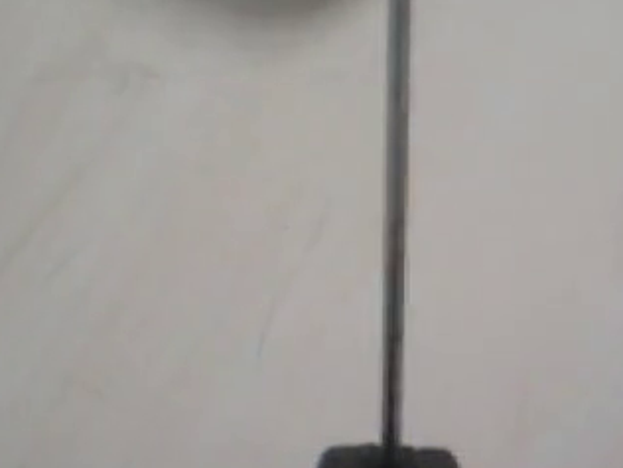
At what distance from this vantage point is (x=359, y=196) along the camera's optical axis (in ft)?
0.68

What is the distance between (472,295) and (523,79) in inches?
1.91

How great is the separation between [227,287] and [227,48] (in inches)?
1.93

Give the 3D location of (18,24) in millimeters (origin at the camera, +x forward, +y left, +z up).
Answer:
(190, 55, 39)

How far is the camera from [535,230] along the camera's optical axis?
0.707ft

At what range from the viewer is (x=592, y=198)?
0.22 metres

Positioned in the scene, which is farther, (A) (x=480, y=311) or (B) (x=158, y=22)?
(A) (x=480, y=311)

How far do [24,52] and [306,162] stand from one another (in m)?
0.06

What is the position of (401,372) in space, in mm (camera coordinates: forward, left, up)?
(214, -20, -31)

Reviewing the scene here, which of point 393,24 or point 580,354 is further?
point 580,354

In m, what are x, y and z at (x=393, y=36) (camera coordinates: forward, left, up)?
(0.203, -0.017, 0.041)

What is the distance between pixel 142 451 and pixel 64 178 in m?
0.06

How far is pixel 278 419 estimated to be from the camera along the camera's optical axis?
0.21 m

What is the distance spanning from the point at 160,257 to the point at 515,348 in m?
0.08

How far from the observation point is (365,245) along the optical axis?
20.9 cm

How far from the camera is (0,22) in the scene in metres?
0.19

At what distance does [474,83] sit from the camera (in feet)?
0.68

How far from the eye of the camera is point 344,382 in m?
0.21

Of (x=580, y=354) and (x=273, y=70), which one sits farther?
(x=580, y=354)

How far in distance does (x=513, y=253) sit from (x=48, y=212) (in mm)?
99

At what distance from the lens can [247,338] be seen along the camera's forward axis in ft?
0.68
